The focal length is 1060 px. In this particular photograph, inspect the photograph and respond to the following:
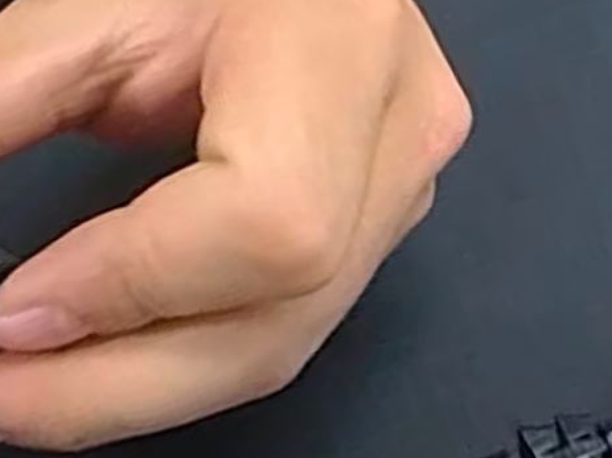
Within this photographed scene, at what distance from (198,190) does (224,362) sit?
28mm

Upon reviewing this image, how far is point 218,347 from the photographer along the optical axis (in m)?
0.145

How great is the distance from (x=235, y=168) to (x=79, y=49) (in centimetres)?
4.8

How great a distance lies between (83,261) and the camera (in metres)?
0.134

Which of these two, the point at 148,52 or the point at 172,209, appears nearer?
the point at 172,209

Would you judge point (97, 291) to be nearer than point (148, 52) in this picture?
Yes

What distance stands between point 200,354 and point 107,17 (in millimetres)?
56

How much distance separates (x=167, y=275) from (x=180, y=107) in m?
0.043

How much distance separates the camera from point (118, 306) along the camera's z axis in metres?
0.136

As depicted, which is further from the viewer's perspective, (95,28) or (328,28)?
(95,28)

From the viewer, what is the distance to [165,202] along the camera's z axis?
0.131 meters

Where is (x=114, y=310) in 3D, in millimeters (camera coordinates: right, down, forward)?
(-24, 10, 137)

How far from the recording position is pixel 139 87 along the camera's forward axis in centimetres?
16.7

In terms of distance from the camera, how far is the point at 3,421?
0.146 meters

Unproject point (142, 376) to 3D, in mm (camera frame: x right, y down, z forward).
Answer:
(-22, 20, 145)

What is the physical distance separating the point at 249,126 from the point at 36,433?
5.3 cm

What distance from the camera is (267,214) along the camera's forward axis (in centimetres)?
12.6

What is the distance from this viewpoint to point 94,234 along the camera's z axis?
0.438ft

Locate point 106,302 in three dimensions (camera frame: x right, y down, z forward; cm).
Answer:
(-2.5, 0.9, 13.6)

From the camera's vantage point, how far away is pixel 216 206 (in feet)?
0.422

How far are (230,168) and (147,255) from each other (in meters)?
0.015
